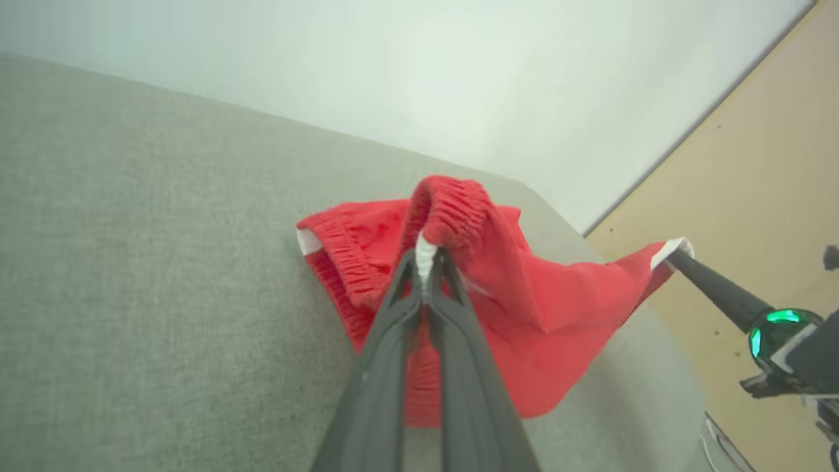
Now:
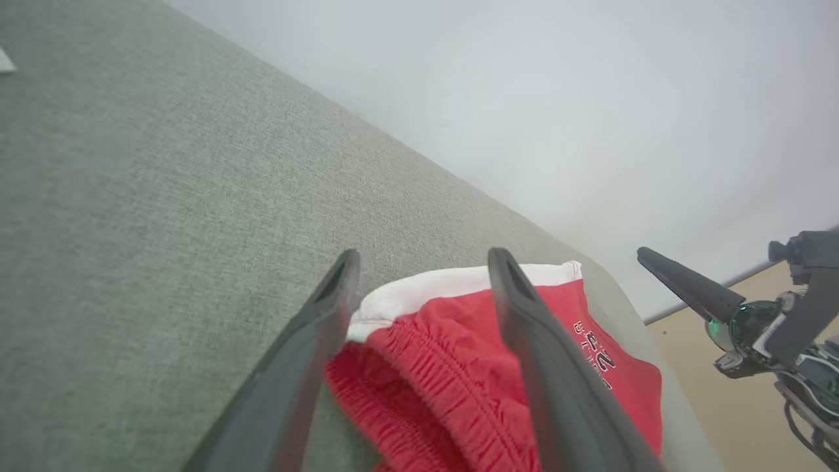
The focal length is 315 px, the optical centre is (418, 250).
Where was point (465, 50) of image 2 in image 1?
[297, 23]
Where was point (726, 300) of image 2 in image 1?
moved
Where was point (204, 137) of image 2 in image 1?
out of view
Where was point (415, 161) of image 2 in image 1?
[257, 138]
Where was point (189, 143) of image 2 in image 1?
out of view
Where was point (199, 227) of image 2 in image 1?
out of view
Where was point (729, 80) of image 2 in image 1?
out of view
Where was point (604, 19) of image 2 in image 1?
out of view
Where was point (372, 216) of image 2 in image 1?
[179, 189]
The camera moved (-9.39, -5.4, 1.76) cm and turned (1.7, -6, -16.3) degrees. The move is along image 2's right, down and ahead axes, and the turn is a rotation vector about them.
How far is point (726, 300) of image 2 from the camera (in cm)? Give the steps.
In image 1: it moved, so can't triangulate
Estimated depth: about 28.0 cm
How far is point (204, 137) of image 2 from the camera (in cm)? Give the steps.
In image 1: out of view, so can't triangulate
Estimated depth: about 15.9 cm
